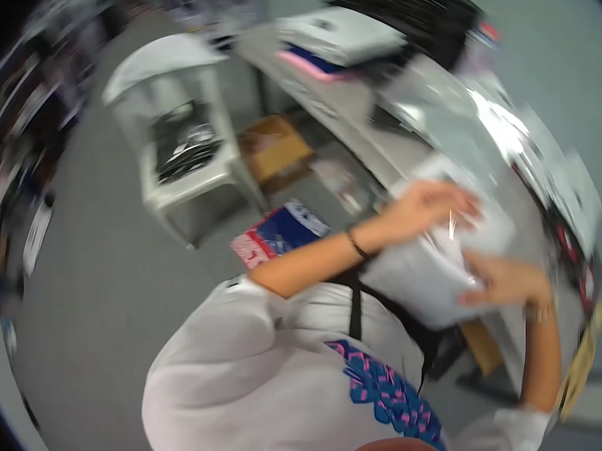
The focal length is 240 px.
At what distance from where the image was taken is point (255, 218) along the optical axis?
113.1 cm

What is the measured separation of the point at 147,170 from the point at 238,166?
1.143ft

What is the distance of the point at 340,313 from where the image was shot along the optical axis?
424 millimetres

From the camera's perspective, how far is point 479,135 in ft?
1.403

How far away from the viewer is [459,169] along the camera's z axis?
41.1cm

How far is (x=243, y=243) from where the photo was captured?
3.381 feet

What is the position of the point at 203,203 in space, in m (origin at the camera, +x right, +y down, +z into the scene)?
(-0.464, -0.107, 1.061)

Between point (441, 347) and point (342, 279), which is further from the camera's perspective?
point (441, 347)

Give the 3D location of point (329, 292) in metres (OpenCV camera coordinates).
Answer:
(0.057, 0.134, 0.462)

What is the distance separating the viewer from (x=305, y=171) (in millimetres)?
1120

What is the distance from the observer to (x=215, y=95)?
0.797m

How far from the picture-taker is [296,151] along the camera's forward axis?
104.4 cm

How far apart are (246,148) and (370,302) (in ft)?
2.860

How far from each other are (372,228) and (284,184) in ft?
2.867

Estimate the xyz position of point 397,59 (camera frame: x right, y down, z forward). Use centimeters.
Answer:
(22.6, -41.6, 44.6)

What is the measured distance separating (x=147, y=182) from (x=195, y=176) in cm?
19.5

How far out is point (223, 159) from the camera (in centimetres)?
73.5

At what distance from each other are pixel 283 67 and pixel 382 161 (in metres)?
0.415

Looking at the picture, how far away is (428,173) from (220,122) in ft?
2.366
